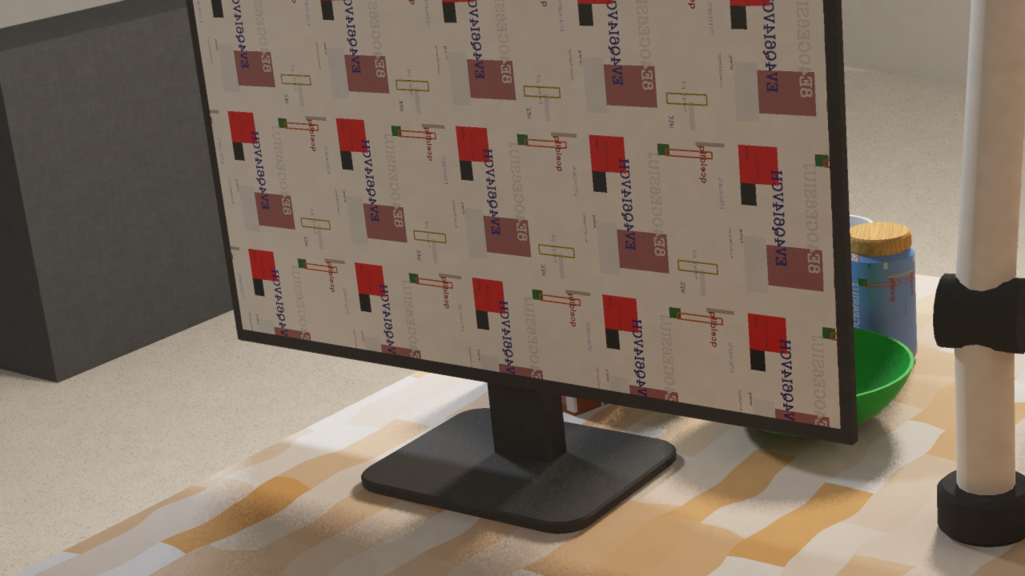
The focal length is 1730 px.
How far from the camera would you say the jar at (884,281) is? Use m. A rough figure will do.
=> 1.5 metres.
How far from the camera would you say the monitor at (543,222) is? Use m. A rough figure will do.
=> 1.3 metres.
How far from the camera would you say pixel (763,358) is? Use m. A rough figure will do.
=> 1.2 metres.
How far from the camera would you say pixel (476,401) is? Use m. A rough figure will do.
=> 1.6 metres.
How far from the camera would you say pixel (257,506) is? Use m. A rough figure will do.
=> 1.4 metres.
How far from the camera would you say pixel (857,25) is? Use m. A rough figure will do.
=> 6.5 metres.
